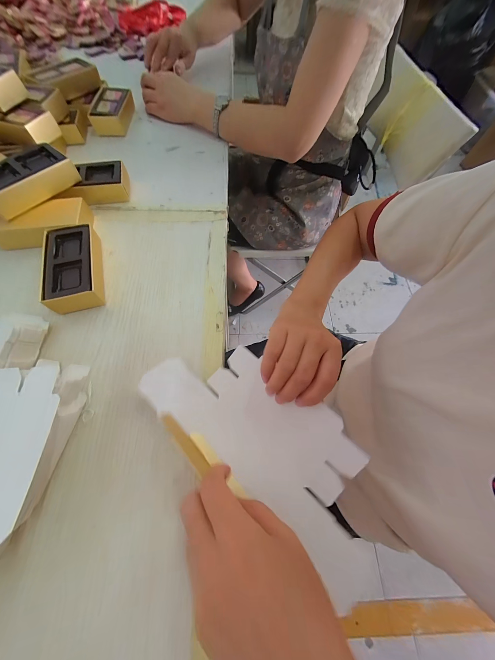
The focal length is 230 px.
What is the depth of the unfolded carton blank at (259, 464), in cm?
21.4
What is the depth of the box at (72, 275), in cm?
29.4
